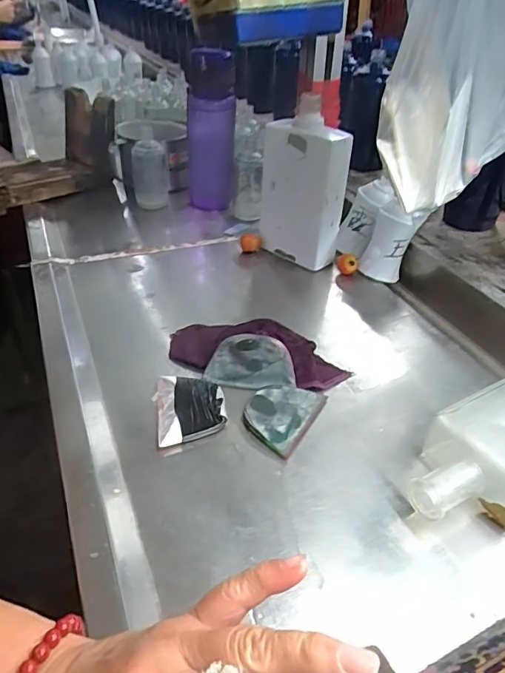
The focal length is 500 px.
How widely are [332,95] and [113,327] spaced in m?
0.416

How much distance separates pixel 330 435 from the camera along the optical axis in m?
0.435

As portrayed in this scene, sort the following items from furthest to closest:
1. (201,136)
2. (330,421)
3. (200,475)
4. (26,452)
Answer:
(26,452), (201,136), (330,421), (200,475)

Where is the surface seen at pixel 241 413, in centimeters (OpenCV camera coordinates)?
(-1.0, 6.9, 44.8)

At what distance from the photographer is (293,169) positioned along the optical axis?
62.6 cm

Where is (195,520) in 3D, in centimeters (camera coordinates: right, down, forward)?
(-4.2, 13.4, 36.1)

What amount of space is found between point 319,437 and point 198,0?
501 mm

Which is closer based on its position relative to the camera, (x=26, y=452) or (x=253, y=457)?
(x=253, y=457)

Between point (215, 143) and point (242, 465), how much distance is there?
0.588 metres

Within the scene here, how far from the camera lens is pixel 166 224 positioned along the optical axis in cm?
80.5

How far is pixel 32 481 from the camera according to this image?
108.1 cm

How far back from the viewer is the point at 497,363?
1.786ft

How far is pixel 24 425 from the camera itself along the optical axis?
1.161 metres

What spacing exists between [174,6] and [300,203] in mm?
1521

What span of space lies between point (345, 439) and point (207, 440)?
0.394 feet

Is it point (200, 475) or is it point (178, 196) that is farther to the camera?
point (178, 196)

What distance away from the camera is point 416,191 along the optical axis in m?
0.464

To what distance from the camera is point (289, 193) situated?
0.649 metres

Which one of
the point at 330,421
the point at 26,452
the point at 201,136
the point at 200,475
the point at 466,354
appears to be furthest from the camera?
the point at 26,452

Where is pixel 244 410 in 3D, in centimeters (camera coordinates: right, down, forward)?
(-0.7, 6.6, 44.6)

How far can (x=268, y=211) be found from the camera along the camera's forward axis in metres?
0.692

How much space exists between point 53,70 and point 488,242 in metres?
1.507

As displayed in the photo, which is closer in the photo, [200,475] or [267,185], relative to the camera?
[200,475]
